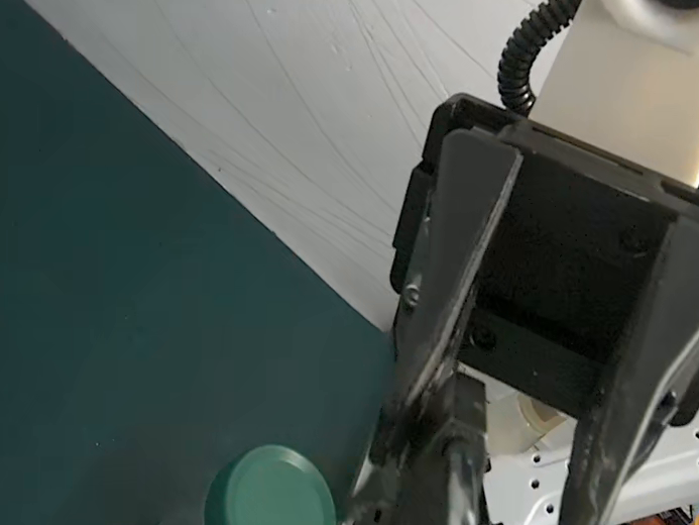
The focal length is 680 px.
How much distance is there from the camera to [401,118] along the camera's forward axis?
0.703 meters

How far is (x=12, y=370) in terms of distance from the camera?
0.507 meters

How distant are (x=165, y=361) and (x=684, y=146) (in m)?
0.493

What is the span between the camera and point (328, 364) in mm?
695

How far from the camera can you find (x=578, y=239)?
17.5 centimetres

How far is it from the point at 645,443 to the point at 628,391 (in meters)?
0.051

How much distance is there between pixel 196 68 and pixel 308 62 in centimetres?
12.8

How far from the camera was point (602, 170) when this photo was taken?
0.165m

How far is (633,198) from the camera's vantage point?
0.161m

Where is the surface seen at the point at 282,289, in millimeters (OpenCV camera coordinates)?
(-62, 22, 717)

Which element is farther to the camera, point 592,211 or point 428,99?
point 428,99

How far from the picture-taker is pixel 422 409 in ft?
0.440

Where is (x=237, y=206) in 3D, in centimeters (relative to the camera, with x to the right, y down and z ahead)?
(-11.2, -5.8, 73.7)

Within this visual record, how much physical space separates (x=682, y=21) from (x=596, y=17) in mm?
21

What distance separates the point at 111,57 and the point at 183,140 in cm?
11.2

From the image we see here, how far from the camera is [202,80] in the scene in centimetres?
75.6

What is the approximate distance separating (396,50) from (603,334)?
0.533 m

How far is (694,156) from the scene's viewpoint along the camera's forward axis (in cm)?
15.7

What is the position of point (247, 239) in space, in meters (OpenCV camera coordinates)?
(-0.099, -0.025, 0.722)
